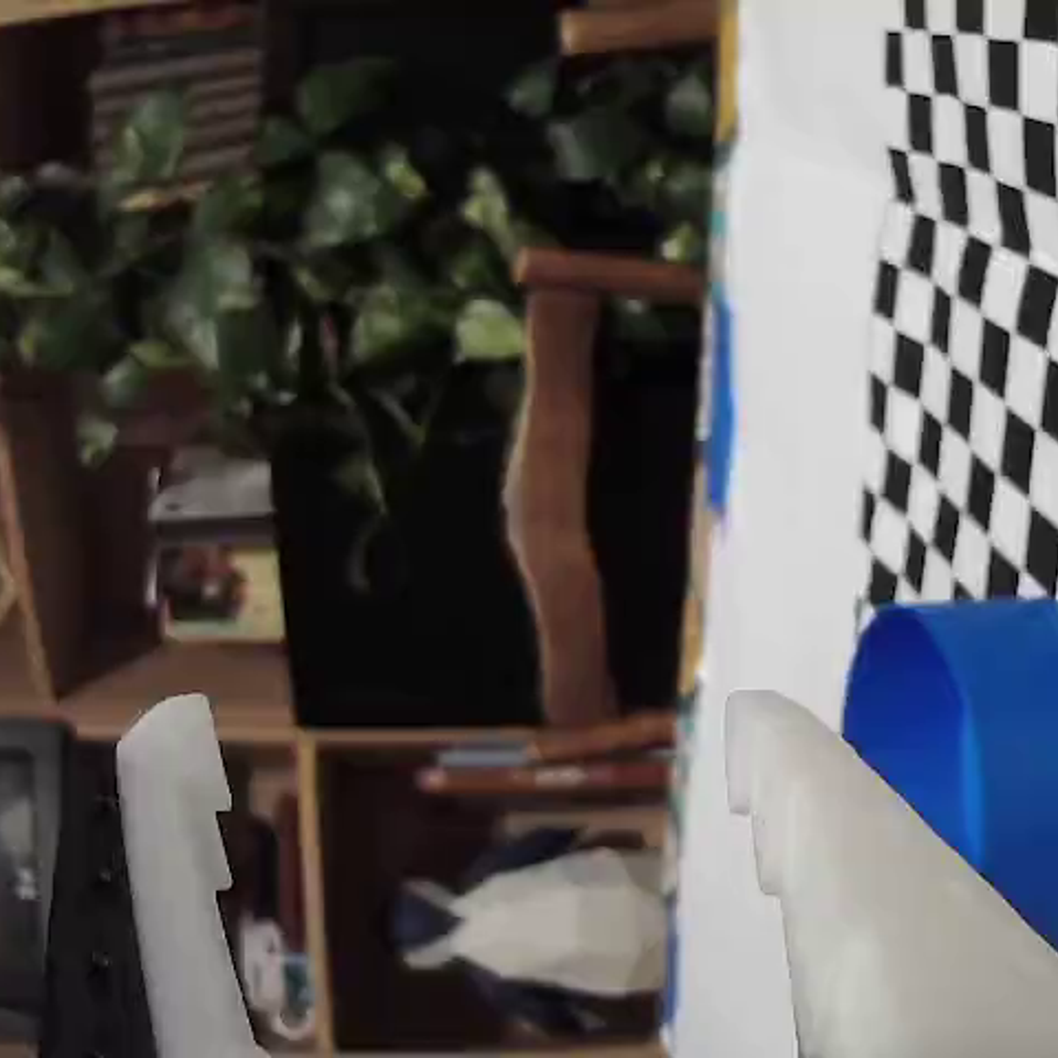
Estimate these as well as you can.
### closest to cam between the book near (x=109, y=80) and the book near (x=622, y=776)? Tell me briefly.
The book near (x=109, y=80).

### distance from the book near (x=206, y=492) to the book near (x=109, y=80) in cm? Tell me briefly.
Roughly 48.0 cm in a straight line.

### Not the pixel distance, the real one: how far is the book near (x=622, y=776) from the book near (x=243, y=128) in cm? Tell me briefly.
roughly 87.6 cm

